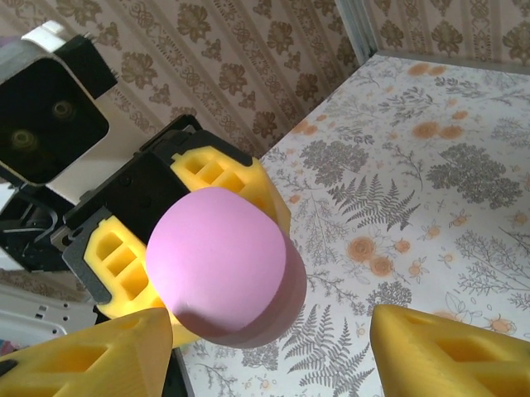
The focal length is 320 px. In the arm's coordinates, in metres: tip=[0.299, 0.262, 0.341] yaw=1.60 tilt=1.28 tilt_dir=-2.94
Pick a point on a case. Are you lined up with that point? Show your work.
Case: at (219, 265)
Spot straight below the gripper: (271, 321)
Gap right in the picture ≈ -0.007 m
Gap up in the picture ≈ 0.011 m
Picture right, in the arm's axes = (cos(yaw), sin(yaw)) = (cos(1.60), sin(1.60)) = (-0.029, 1.000)
Picture up, in the arm's axes = (-sin(yaw), cos(yaw)) = (-1.000, -0.029)
Move = gap right · picture right + gap up · picture up = -0.007 · (-0.029, 1.000) + 0.011 · (-1.000, -0.029) = (-0.011, -0.007) m
New position = tip + move = (0.299, 0.262) + (-0.011, -0.007) = (0.288, 0.255) m
Distance to move = √((-0.011)² + (-0.007)²) = 0.013 m
Lined up (within 0.02 m)? 0.013 < 0.02, so yes
